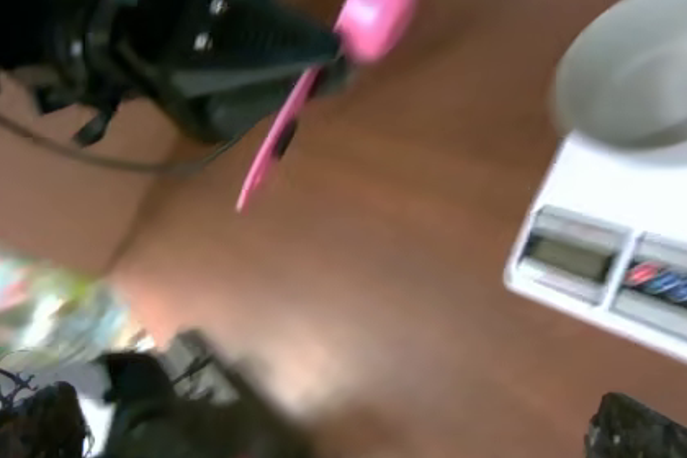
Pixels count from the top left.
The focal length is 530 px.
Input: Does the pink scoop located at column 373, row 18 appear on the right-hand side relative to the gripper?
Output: Yes.
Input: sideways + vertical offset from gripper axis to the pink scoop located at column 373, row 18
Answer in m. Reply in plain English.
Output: The sideways and vertical offset from the gripper's axis to the pink scoop located at column 373, row 18 is 0.013 meters right and 0.055 meters up.
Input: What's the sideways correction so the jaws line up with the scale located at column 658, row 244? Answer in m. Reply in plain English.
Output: The left/right gap between the gripper fingers and the scale located at column 658, row 244 measures 0.196 meters right.
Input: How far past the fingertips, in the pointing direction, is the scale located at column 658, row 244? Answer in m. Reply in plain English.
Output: Only counting the approach direction, the scale located at column 658, row 244 is forward of the fingertip plane by 0.224 meters.
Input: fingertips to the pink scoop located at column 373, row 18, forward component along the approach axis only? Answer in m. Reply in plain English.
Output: The forward offset of the pink scoop located at column 373, row 18 from the gripper's fingertips along the gripper's axis is 0.185 meters.
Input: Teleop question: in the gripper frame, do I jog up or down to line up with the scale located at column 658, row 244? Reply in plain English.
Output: In gripper coordinates, the vertical direction toward the scale located at column 658, row 244 is down.
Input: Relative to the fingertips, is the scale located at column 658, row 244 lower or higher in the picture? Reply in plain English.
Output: In the picture, the scale located at column 658, row 244 appears higher than the fingertips.
